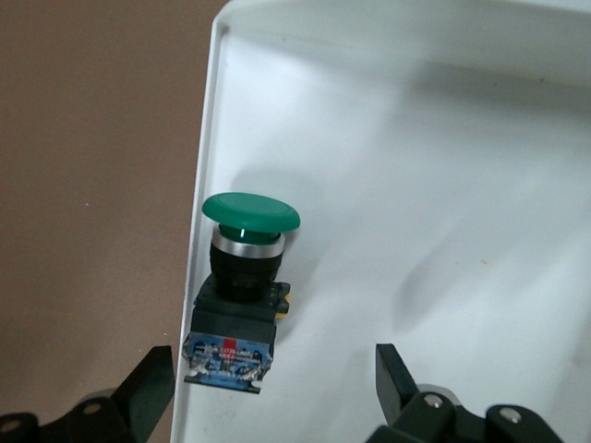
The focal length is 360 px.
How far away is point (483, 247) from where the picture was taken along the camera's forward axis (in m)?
0.22

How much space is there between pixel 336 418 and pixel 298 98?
0.697ft

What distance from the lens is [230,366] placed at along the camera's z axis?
17.8 cm

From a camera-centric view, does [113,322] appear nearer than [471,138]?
No

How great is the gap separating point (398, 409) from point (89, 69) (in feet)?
0.85

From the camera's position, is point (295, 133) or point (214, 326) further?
point (295, 133)

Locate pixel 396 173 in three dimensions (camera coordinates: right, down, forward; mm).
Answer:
(58, -29, 210)

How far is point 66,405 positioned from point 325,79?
1.025 feet

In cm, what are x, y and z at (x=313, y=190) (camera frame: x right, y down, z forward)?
(0.9, -1.9, 21.4)

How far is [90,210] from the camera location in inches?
9.87

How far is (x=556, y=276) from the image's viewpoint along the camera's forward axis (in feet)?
0.71

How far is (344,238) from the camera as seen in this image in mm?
219

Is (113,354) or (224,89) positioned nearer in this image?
(224,89)

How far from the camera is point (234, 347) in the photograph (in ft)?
0.58

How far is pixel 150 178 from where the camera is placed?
0.24 m

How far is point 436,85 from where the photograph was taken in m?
0.20

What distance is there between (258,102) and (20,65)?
0.532 feet

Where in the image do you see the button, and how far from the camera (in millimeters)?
(241, 281), 181 millimeters
